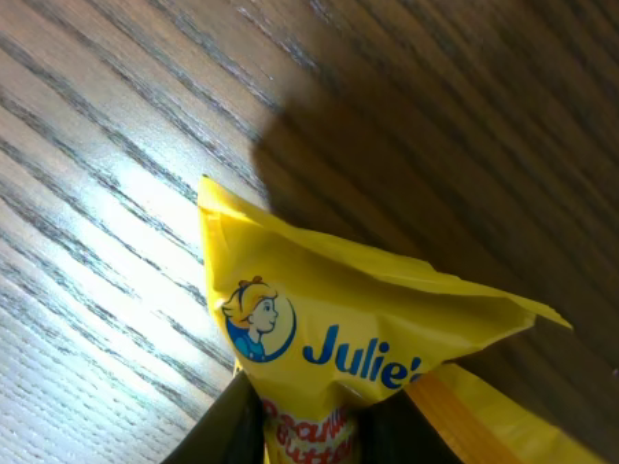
How far does the camera sit from the spot at (412, 356), in centimeters? -> 7.6
what is distance of the spot at (428, 438) to the camera
[centimeters] -> 6.3
How do the spot at (276, 356) and the spot at (115, 247) compare, which is closer to the camera? -> spot at (276, 356)
Straight-line distance, the spot at (198, 239) to the spot at (109, 210), in centimeters? -> 2.0
